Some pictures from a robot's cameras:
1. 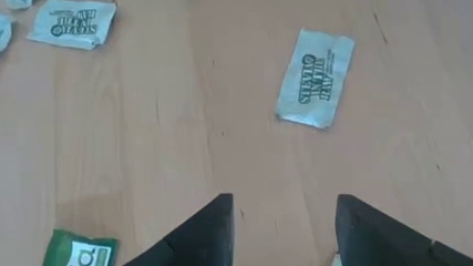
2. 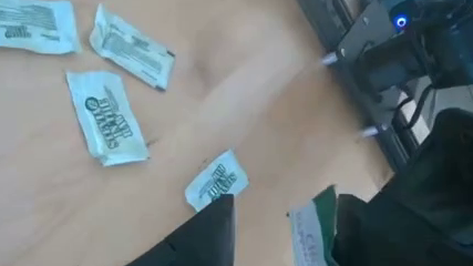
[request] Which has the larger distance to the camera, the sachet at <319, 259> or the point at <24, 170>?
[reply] the point at <24, 170>
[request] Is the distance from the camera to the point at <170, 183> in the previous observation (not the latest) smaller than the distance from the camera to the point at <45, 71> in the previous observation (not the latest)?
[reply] yes
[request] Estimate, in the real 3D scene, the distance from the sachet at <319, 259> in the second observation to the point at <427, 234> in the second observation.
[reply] 3 cm
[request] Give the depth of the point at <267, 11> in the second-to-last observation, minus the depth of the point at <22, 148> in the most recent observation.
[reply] 5 cm
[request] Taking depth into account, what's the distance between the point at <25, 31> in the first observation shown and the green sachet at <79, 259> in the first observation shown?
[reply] 16 cm
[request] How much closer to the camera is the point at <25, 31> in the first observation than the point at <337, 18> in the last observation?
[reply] 19 cm
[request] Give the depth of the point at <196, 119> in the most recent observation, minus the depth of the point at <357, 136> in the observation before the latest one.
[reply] 8 cm
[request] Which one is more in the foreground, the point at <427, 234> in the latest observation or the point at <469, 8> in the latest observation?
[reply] the point at <427, 234> in the latest observation
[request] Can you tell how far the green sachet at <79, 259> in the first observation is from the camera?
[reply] 19 cm
